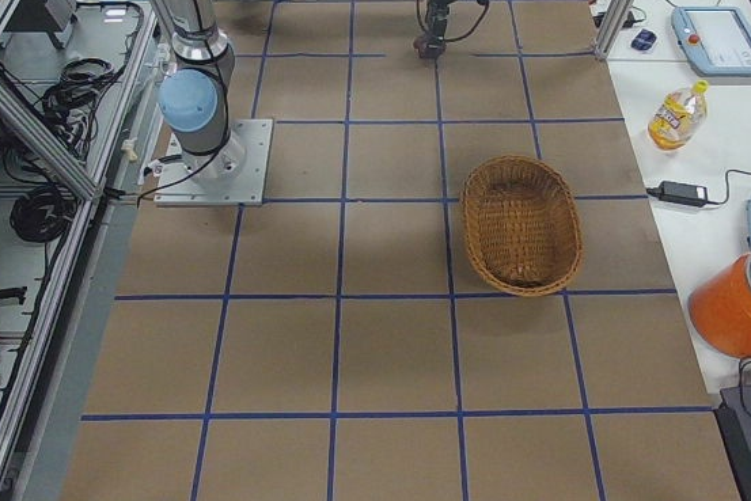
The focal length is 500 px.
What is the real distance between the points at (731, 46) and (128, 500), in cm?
190.1
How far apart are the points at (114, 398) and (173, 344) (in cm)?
13.8
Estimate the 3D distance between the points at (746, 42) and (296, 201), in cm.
141.5
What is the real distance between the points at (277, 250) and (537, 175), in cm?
61.5
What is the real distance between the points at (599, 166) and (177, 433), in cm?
109.0
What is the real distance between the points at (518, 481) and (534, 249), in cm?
45.9
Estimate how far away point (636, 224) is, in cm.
114.2
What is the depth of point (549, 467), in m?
0.898
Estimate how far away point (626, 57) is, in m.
1.516
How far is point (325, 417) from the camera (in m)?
0.944
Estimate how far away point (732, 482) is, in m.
0.882
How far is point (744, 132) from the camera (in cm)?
137.0
